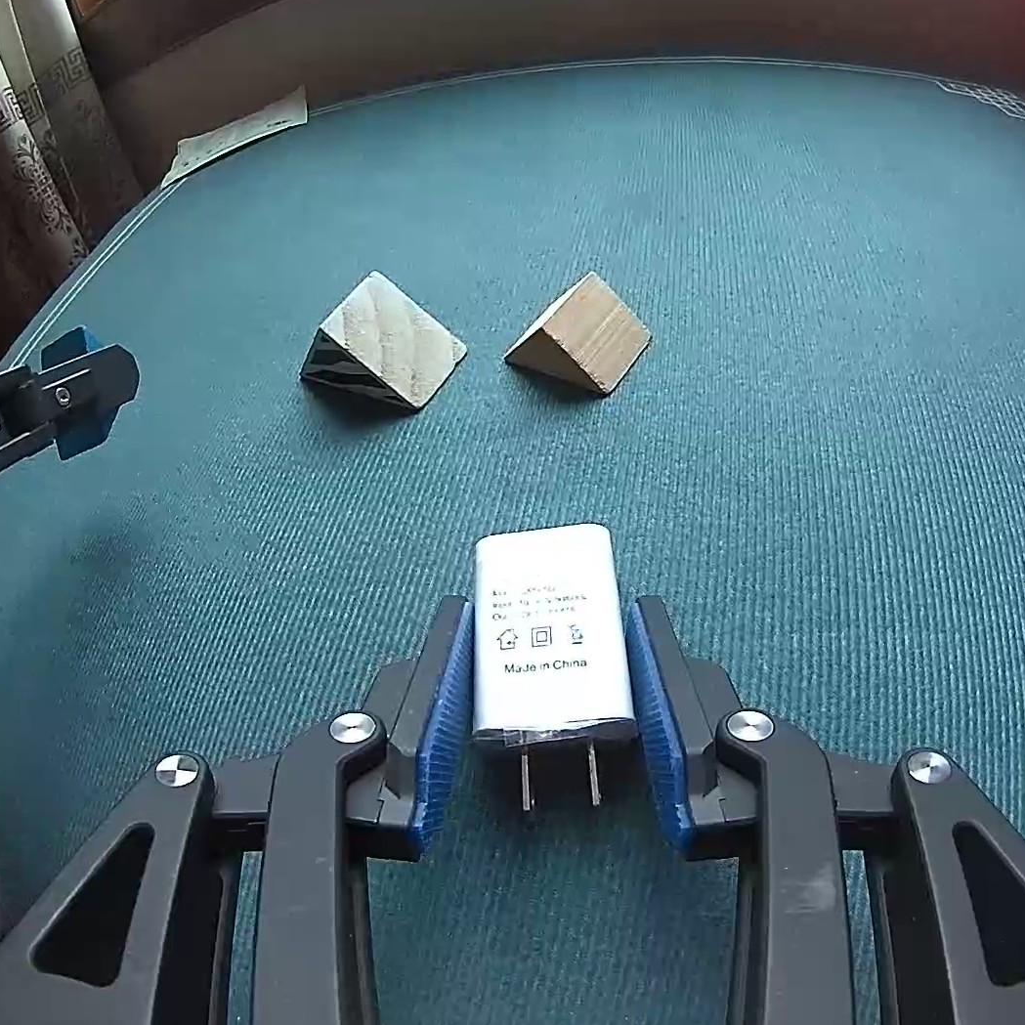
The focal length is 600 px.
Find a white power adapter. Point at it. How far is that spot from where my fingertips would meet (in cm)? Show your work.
Where the fingertips would meet: at (562, 623), depth ≈ 12.9 cm
White power adapter: at (550, 675), depth ≈ 10.2 cm
Forward = object depth − fingertip depth = 10.2 − 12.9 = -2.7 cm
Right of the fingertips ≈ -0.2 cm
Down from the fingertips ≈ 0.2 cm
Distance = √(forward² + right² + down²) = √((-2.7)² + (-0.2)² + 0.2²) = 2.7 cm
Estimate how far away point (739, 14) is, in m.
0.386
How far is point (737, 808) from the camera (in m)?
0.066
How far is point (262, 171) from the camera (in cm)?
36.1
